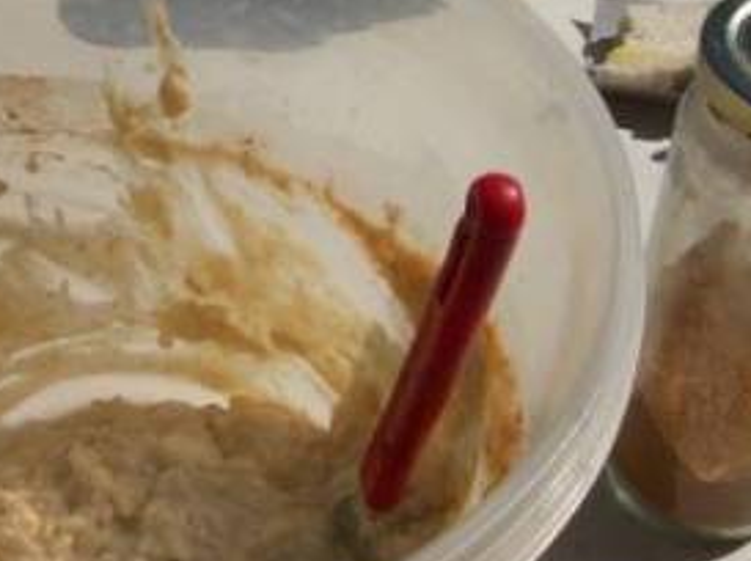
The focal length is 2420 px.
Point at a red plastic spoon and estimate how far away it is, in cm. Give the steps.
Position in the image: (444, 336)
Edge pixels: (369, 512), (510, 177)
Size in the image = √((510 − 369)² + (512 − 177)²) = 363 px
Actual size ≈ 11.0 cm
Depth = focal length × actual size / size in the image = 2420 × 11.0 / 363 = 73.3 cm
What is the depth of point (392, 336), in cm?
87.7
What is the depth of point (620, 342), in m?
0.71
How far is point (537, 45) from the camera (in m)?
0.78
